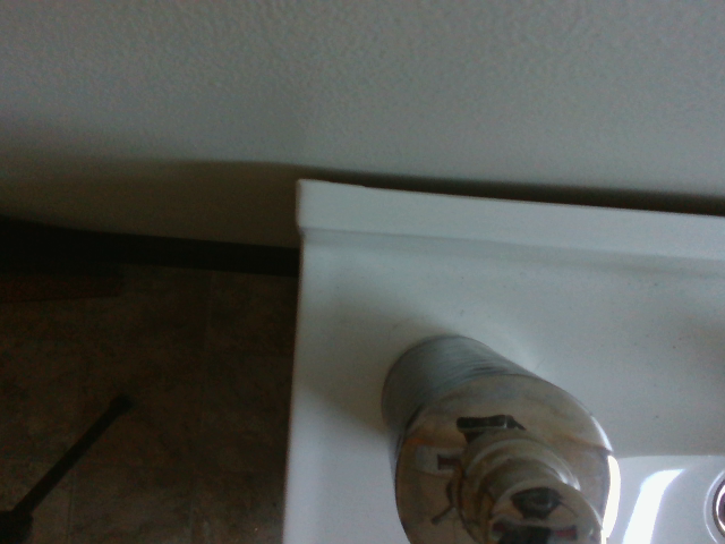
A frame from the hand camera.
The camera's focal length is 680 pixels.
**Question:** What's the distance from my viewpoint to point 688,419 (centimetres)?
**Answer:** 33.3cm.

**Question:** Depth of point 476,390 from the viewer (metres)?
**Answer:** 0.209m.

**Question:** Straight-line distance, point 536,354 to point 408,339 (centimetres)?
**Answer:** 6.2cm.

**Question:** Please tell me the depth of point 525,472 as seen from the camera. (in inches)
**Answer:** 6.8in.

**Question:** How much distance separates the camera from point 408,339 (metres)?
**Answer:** 0.324m.

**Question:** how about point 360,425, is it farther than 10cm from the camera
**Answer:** Yes.

